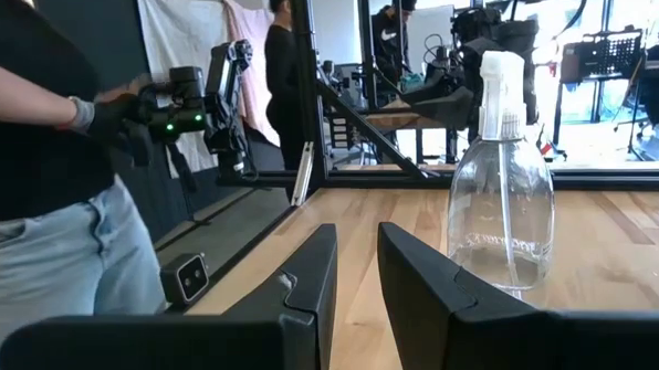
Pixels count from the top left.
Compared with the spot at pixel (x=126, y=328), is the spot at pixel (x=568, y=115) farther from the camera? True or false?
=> True
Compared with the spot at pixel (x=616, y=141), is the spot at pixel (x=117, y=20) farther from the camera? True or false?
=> False
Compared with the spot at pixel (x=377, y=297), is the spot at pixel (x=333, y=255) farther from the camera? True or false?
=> False
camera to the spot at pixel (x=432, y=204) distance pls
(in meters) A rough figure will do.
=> 0.66
